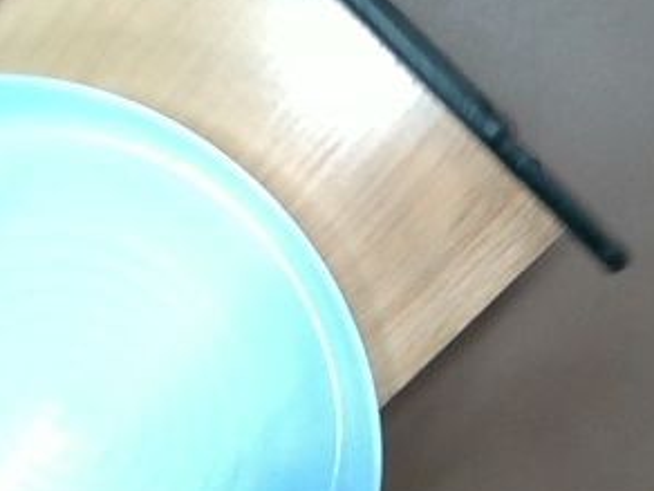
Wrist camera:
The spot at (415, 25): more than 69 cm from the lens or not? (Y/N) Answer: N
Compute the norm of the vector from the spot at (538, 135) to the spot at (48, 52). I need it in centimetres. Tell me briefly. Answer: Just about 21.1 cm.
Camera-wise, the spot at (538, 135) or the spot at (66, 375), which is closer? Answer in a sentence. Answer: It looks like the spot at (66, 375) is nearer.
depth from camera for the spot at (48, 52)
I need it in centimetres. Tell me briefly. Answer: Close to 24.8 cm.
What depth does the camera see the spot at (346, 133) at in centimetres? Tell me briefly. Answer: Maybe 23.5 cm.
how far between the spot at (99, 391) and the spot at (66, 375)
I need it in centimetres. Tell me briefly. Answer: 1.1 cm or so.
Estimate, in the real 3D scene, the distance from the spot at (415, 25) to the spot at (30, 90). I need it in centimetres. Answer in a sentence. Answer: The distance is about 19.0 cm.
